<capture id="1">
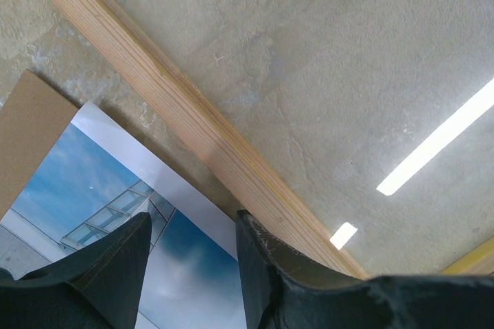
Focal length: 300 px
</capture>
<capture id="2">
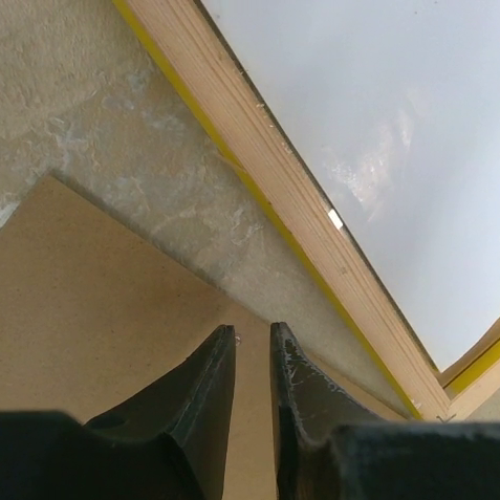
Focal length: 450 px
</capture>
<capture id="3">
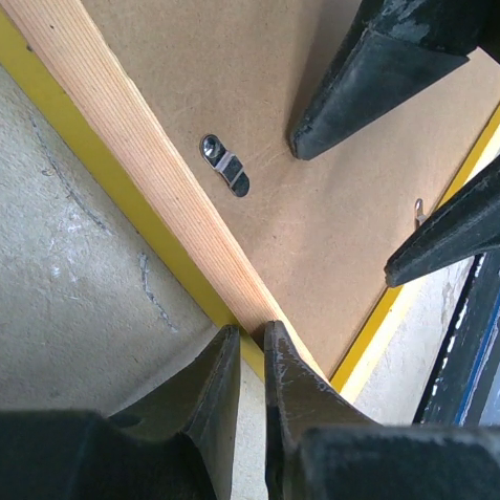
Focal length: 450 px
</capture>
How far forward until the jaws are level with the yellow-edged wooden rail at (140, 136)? roughly 10 millimetres
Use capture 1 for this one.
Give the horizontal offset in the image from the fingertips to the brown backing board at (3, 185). left: 106 millimetres
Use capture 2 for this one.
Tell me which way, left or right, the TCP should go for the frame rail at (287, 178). right
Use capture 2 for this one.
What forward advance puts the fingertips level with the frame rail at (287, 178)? roughly 39 millimetres
